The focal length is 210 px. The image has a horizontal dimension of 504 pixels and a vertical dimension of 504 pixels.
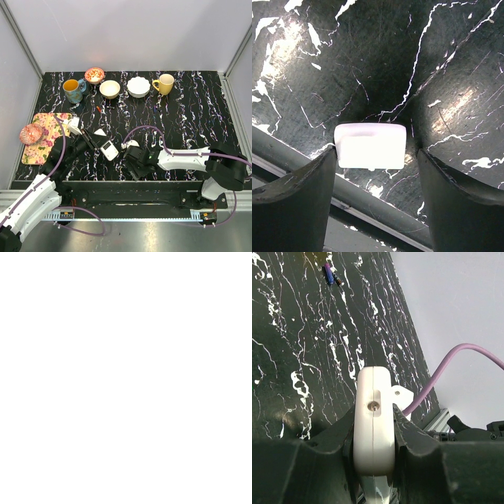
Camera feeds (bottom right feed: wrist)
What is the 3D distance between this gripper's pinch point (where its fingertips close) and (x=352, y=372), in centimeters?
27.9

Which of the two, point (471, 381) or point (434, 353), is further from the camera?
point (434, 353)

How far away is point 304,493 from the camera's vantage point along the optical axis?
1.60 inches

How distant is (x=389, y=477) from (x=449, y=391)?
2.635 ft

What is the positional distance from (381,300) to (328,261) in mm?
205

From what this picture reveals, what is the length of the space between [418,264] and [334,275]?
49.4 centimetres

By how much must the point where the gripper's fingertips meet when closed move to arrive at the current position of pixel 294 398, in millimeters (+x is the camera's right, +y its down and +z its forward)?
(-121, 10, 151)

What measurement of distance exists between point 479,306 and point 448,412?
42.3 centimetres

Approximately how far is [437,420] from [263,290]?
634 mm

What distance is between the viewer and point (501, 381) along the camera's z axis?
0.731 m

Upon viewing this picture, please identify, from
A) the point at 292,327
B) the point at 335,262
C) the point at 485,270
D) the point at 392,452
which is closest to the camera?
the point at 392,452

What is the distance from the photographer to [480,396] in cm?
77.7

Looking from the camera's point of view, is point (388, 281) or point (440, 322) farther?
point (440, 322)

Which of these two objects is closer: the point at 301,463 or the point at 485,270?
the point at 301,463

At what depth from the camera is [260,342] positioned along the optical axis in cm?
28.0

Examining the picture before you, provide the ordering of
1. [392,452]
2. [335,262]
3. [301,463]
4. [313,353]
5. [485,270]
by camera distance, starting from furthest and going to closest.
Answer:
[485,270] → [335,262] → [313,353] → [392,452] → [301,463]

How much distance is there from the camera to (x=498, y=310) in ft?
2.296

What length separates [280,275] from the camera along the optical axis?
339mm

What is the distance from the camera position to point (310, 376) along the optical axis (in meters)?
0.333

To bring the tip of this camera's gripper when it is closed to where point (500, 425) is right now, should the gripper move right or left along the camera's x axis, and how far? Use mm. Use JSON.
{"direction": "right", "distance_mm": 160}

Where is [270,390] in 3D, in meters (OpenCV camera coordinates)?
(-0.145, 0.017, 0.274)

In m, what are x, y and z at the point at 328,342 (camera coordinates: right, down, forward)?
(-0.093, -0.066, 0.390)

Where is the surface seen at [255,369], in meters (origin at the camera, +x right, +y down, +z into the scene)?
(-0.160, -0.011, 0.265)

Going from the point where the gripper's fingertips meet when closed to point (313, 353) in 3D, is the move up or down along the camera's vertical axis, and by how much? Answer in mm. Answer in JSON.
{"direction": "up", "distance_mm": 63}

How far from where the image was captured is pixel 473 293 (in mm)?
729

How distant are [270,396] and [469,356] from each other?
0.708m

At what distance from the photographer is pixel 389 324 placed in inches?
24.58
